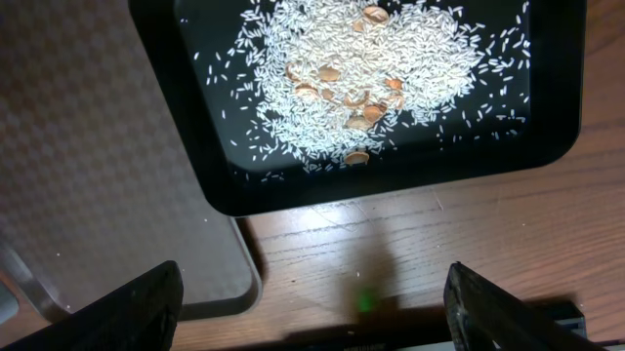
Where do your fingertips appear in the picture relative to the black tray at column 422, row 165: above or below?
below
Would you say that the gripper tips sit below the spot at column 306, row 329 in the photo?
no
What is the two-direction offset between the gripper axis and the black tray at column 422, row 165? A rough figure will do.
9cm right; 3cm down
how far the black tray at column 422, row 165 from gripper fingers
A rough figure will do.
19cm
